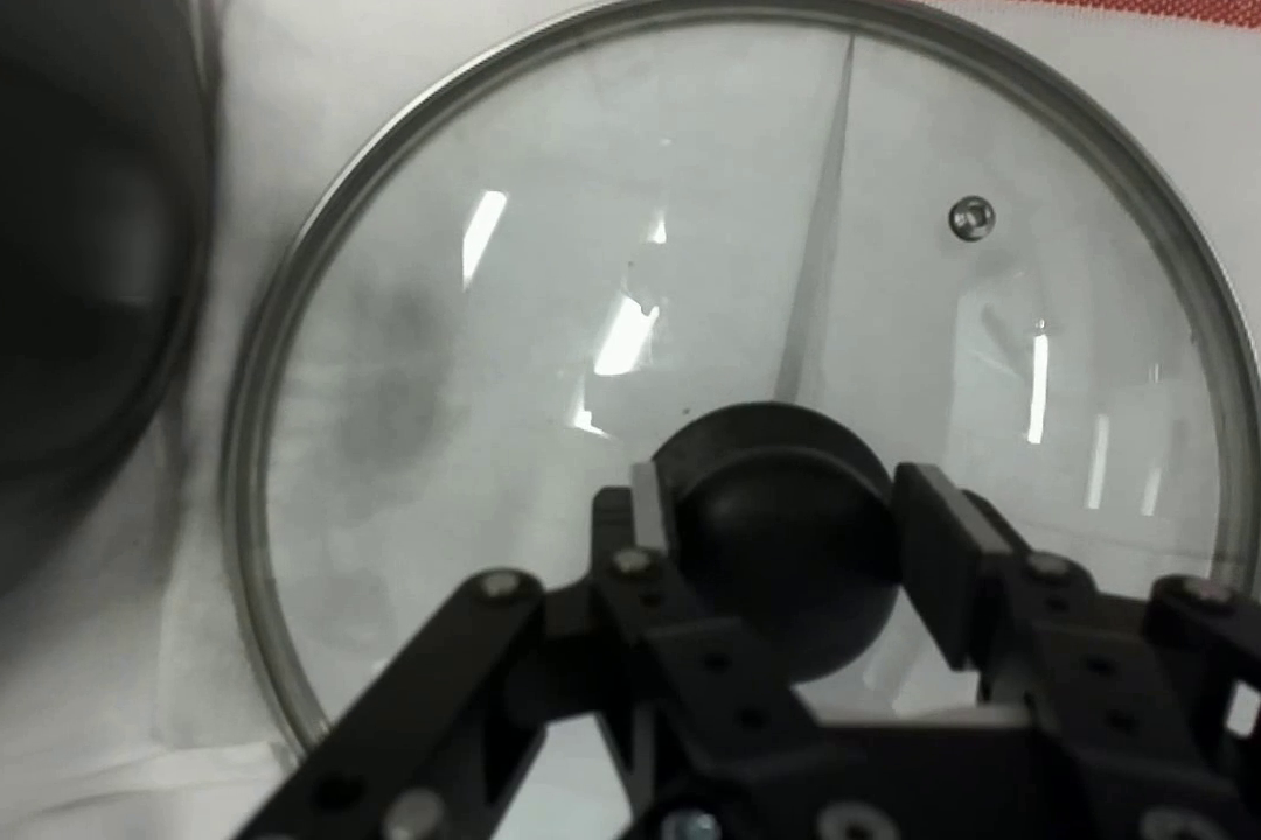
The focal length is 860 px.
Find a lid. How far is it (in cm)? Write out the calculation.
Location: (722, 202)
Edge pixels: (233, 411), (1209, 250)
Size in the image = √((1209 − 233)² + (411 − 250)²) = 989 px
Actual size ≈ 23.4 cm
Depth = focal length × actual size ÷ size in the image = 860 × 23.4 ÷ 989 = 20.3 cm
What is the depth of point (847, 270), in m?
0.210
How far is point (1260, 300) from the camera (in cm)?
20.7
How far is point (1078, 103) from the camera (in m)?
0.199
